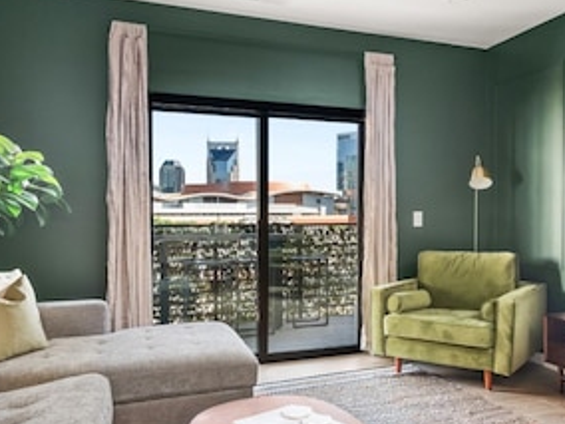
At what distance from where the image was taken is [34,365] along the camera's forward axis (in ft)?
9.46

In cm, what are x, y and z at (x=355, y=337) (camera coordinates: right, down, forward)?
(62, 103, 488)

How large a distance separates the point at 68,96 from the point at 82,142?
1.03 feet

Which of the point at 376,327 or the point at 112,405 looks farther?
the point at 376,327

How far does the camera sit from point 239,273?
15.3 ft

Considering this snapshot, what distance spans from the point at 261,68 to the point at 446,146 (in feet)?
5.53

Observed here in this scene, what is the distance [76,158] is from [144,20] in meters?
1.06

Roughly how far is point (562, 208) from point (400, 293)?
1343mm

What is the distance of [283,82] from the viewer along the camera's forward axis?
15.1 feet

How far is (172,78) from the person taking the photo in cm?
442

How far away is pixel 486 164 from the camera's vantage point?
198 inches

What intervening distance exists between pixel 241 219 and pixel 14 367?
207 cm

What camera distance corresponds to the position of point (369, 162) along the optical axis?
15.5ft

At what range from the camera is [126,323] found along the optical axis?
4280 millimetres

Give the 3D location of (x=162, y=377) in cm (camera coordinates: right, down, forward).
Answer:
(-52, 75, 285)

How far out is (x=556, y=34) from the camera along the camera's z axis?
13.5 ft

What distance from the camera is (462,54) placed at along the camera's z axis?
4.99 meters

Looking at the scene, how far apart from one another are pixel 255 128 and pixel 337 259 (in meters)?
1.25

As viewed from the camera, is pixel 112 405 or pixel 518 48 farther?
pixel 518 48

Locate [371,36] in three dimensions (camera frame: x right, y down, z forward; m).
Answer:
(0.74, -1.43, 4.78)
